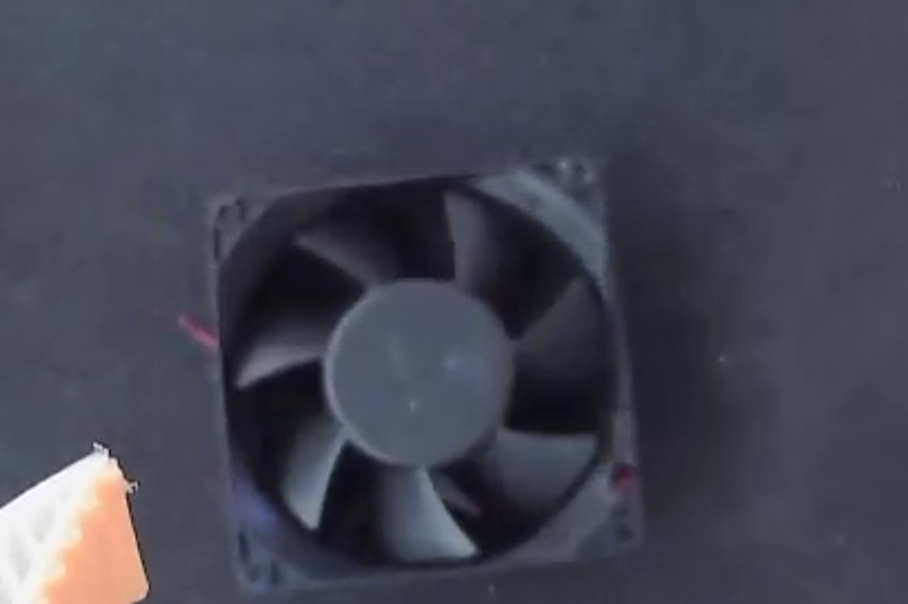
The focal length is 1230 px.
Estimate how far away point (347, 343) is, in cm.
27.5
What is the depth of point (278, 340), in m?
0.276
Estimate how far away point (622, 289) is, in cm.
31.3
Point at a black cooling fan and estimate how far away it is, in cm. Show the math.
Pixel: (422, 371)
Edges: (222, 395), (621, 355)
Apparent size = √((621 - 222)² + (395 - 355)²) = 401 px
Actual size ≈ 9.2 cm
Depth = focal length × actual size / apparent size = 1230 × 9.2 / 401 = 28.2 cm
